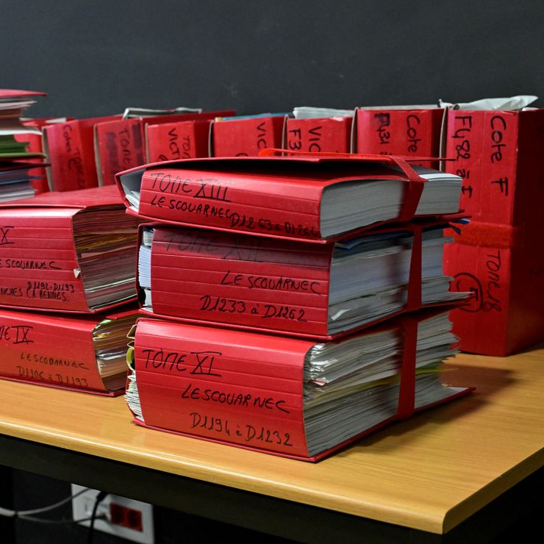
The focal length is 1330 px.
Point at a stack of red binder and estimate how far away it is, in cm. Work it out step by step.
Position in the image: (289, 298)
Edges: (137, 326), (441, 269)
Size in the image = sqrt((441 - 137)^2 + (326 - 269)^2) = 309 px
Real size: about 32.1 cm
Depth = focal length * real size / size in the image = 1330 * 32.1 / 309 = 138.2 cm
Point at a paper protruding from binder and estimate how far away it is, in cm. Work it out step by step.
Position in the image: (493, 104)
Edges: (440, 106), (536, 99)
Size in the image = sqrt((536 - 440)^2 + (106 - 99)^2) = 96 px
Real size: about 12.5 cm
Depth = focal length * real size / size in the image = 1330 * 12.5 / 96 = 173.2 cm
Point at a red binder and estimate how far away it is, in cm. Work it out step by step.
Position in the image: (262, 192)
Edges: (124, 195), (455, 198)
Size in the image = sqrt((455 - 124)^2 + (198 - 195)^2) = 331 px
Real size: about 34.0 cm
Depth = focal length * real size / size in the image = 1330 * 34.0 / 331 = 136.6 cm
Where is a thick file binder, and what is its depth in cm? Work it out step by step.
Position in the image: (287, 382)
Edges: (129, 389), (469, 389)
Size in the image = 469 - 129 = 340 px
Real size: about 35.5 cm
Depth = focal length * real size / size in the image = 1330 * 35.5 / 340 = 138.9 cm
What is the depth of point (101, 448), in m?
1.42
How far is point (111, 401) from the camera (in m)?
1.57
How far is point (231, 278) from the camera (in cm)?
138.0
